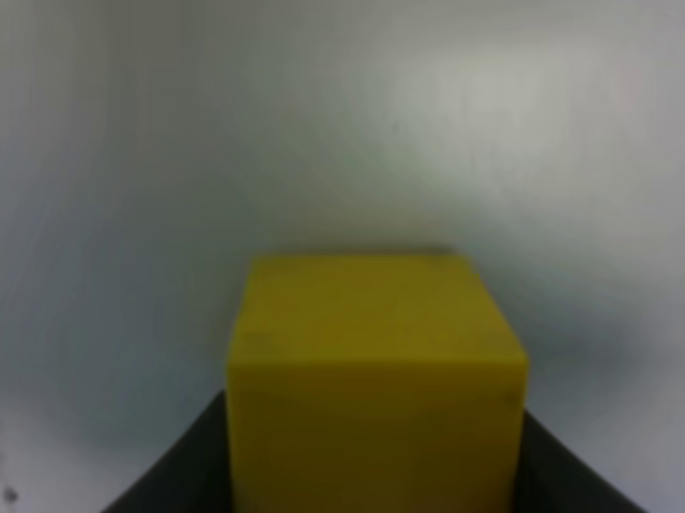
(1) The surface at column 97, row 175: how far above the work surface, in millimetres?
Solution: 0
